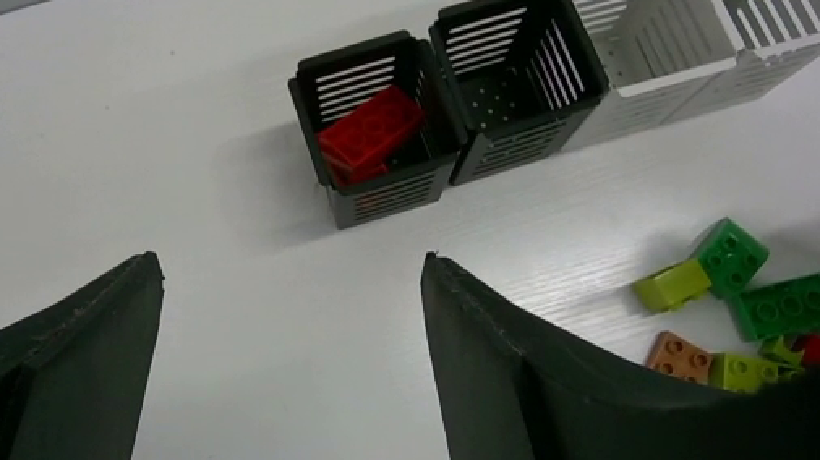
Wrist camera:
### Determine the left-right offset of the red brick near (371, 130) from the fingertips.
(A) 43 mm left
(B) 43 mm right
B

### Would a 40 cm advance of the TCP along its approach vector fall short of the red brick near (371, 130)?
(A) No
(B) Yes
A

